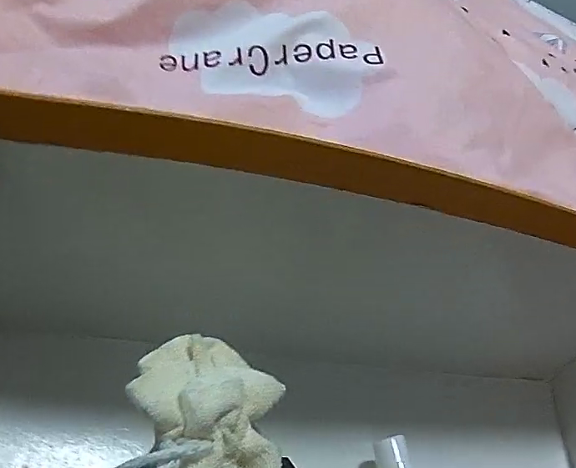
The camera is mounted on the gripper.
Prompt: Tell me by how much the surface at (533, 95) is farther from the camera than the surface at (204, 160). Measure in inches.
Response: 13.1 inches.

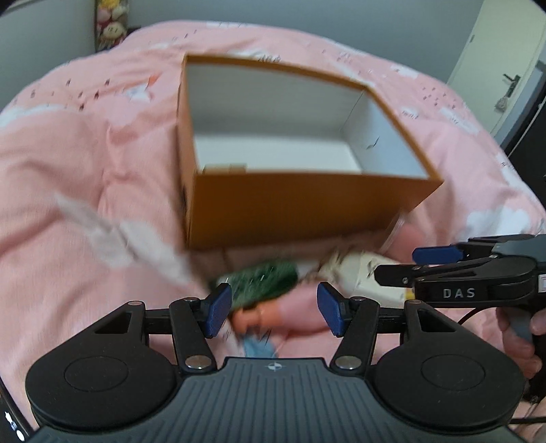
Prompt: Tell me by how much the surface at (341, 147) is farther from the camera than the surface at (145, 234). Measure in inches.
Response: 8.6 inches.

